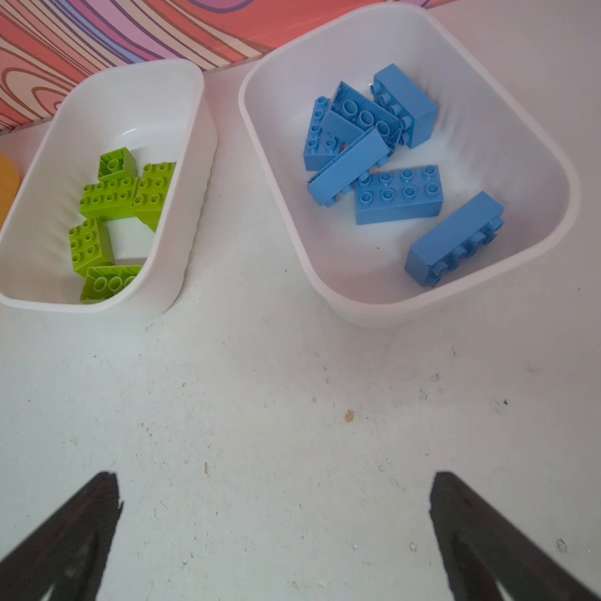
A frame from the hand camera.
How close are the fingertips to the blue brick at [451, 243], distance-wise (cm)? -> 19.8
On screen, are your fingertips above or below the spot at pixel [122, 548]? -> above
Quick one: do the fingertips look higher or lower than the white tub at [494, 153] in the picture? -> lower
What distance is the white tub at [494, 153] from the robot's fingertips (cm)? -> 26.3
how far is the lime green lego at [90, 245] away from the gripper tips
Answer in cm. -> 30.4
